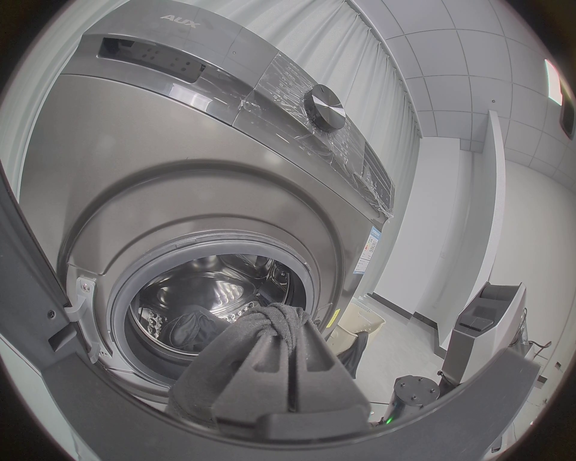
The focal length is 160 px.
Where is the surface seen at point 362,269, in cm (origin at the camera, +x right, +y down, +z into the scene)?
(17.7, 9.3, 33.9)

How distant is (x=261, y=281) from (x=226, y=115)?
0.552 m

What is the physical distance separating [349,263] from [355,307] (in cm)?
74.5

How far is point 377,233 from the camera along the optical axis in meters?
0.334

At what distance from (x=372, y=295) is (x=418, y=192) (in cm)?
172.2

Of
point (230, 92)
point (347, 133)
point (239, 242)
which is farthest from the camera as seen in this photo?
point (347, 133)

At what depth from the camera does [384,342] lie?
1.018 metres

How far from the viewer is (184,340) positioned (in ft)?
0.946

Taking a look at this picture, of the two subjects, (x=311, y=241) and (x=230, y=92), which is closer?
(x=230, y=92)

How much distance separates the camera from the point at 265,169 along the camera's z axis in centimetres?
14.6

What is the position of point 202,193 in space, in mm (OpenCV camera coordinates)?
(-79, -34, 131)

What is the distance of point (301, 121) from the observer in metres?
0.141

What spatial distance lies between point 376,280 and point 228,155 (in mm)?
2518

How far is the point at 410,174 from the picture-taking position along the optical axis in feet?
5.841

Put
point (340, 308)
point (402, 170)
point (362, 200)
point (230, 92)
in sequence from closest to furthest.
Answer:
1. point (230, 92)
2. point (362, 200)
3. point (340, 308)
4. point (402, 170)

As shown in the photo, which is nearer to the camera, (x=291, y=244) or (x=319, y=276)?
(x=291, y=244)

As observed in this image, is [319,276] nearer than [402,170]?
Yes

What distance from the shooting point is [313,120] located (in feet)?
0.482

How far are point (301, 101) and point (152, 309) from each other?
63.0 centimetres

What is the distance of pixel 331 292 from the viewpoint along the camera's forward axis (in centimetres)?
30.1

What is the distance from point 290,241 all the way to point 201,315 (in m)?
0.334

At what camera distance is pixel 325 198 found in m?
0.201

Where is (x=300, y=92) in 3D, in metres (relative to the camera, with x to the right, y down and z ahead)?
(0.014, -0.151, 0.136)
